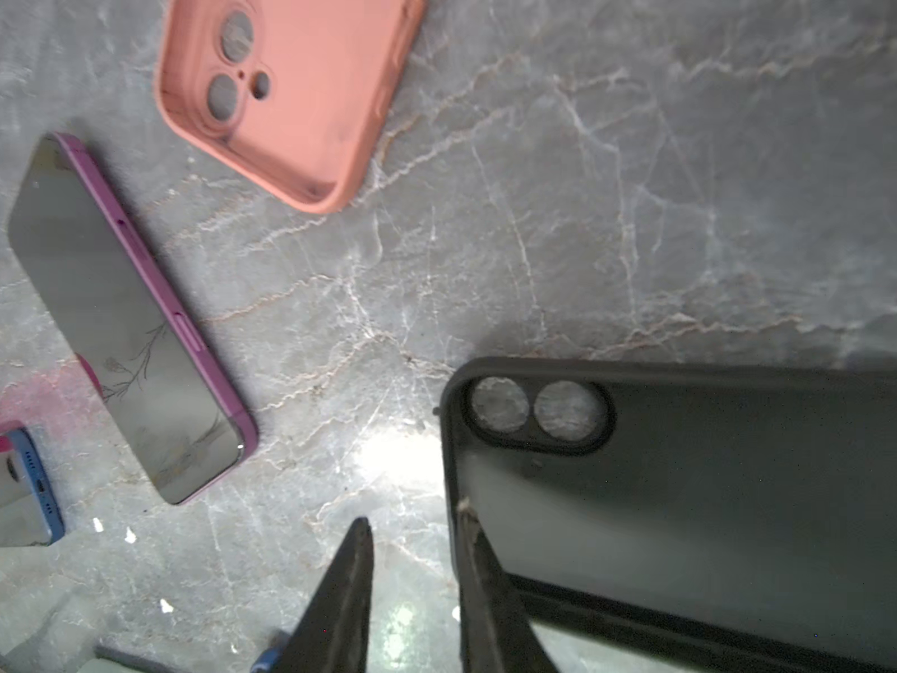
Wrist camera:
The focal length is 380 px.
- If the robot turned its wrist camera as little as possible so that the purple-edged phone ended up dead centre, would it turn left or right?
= left
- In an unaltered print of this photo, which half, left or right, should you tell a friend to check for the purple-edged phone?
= left
